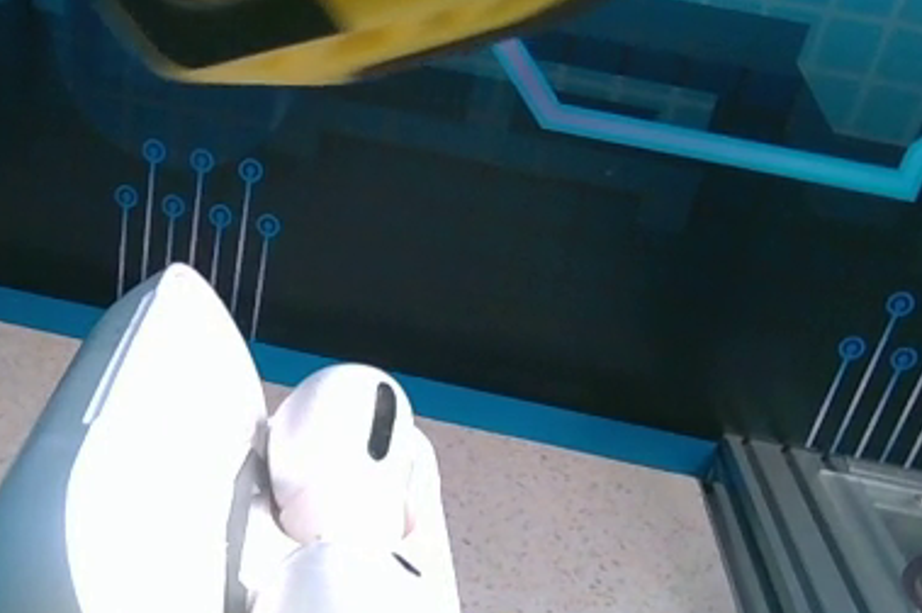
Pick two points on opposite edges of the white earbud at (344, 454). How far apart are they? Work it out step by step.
Physical span ≈ 1.3 cm
Edges: (266, 452), (412, 457)
Span in the image = sqrt((412 - 266)^2 + (457 - 452)^2) = 146 px
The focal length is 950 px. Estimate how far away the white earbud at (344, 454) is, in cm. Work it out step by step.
Depth = focal length * physical span / span in the image = 950 * 1.3 / 146 = 8.5 cm
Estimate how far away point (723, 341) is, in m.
0.680
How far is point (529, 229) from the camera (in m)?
0.671
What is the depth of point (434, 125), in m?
0.652
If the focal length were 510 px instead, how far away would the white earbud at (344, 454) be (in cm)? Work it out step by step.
Depth = focal length * physical span / span in the image = 510 * 1.3 / 146 = 4.5 cm
